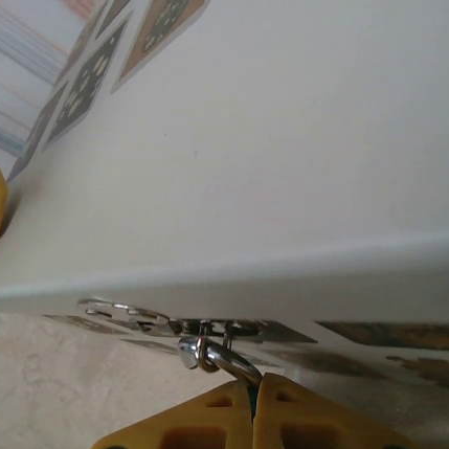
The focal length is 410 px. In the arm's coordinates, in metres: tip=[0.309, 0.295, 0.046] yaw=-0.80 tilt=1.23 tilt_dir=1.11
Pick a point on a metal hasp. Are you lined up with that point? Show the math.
Metal hasp: at (130, 312)
Spot straight below the gripper: (254, 397)
Error right in the image ≈ -0.005 m
Error up in the image ≈ 0.011 m
Image right, in the arm's axes = (cos(yaw), sin(yaw)) = (cos(-0.80), sin(-0.80)) = (0.697, -0.717)
Image up, in the arm's axes = (-sin(yaw), cos(yaw)) = (0.717, 0.697)
Move = error right × image right + error up × image up = -0.005 × (0.697, -0.717) + 0.011 × (0.717, 0.697) = (0.004, 0.011) m
New position = tip + move = (0.309, 0.295) + (0.004, 0.011) = (0.313, 0.306) m
Distance to move = √(0.004² + 0.011²) = 0.012 m
Lined up (within 0.02 m)? 0.012 < 0.02, so yes
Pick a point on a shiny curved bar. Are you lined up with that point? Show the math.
Shiny curved bar: at (228, 361)
Spot straight below the gripper: (254, 397)
Error right in the image ≈ 0.003 m
Error up in the image ≈ 0.004 m
Image right, in the arm's axes = (cos(yaw), sin(yaw)) = (cos(-0.80), sin(-0.80)) = (0.697, -0.717)
Image up, in the arm's axes = (-sin(yaw), cos(yaw)) = (0.717, 0.697)
Move = error right × image right + error up × image up = 0.003 × (0.697, -0.717) + 0.004 × (0.717, 0.697) = (0.005, 0.001) m
New position = tip + move = (0.309, 0.295) + (0.005, 0.001) = (0.314, 0.296) m
Distance to move = √(0.005² + 0.001²) = 0.005 m
Lined up (within 0.02 m)? 0.005 < 0.02, so yes
